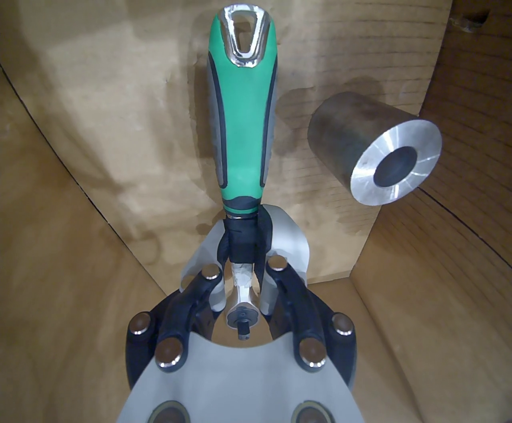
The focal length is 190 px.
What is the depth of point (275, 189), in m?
0.140
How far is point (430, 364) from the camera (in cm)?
12.6
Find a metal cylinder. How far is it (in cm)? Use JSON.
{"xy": [376, 147], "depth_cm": 7.6}
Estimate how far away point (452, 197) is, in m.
0.100
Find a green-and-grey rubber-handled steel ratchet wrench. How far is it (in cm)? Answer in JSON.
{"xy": [241, 78], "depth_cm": 6.9}
